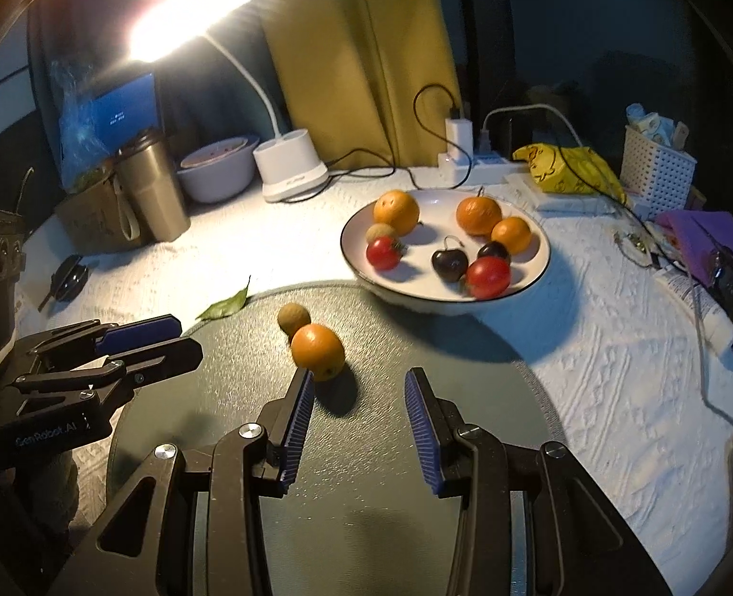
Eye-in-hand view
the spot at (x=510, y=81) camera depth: 0.329m
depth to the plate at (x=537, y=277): 0.177m
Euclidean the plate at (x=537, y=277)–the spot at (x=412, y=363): 0.104m
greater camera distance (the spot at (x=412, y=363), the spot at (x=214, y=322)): the spot at (x=214, y=322)
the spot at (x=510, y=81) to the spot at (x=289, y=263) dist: 0.435m
